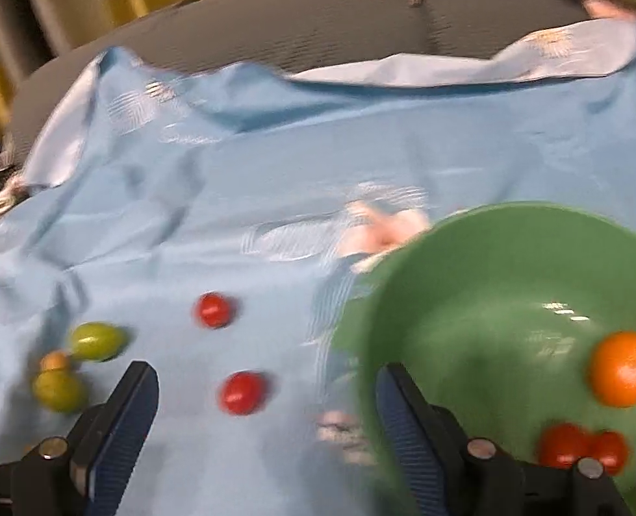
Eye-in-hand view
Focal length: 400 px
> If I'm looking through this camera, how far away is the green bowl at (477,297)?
Approximately 0.243 m
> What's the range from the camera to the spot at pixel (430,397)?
Approximately 0.216 m
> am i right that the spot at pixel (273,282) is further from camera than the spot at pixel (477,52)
No
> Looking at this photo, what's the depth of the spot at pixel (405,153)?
Approximately 0.406 m
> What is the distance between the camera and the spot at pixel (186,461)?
Approximately 0.214 m
